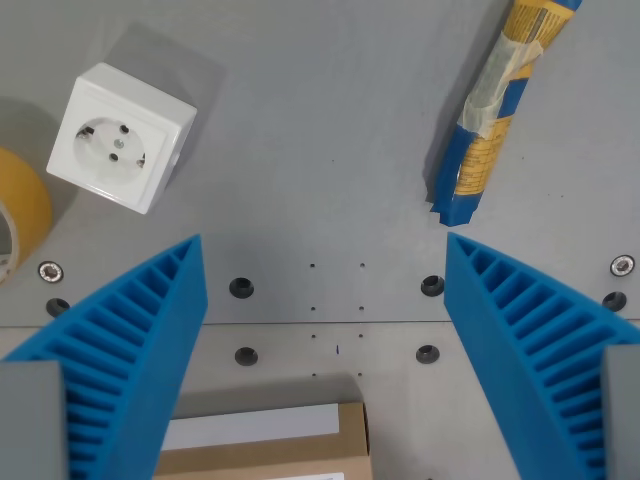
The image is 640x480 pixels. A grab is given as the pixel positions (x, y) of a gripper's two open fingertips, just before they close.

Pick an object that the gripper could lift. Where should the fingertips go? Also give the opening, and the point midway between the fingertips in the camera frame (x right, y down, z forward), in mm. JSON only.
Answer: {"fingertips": [[59, 104], [190, 165]], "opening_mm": 84, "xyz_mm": [-121, -68, 375]}

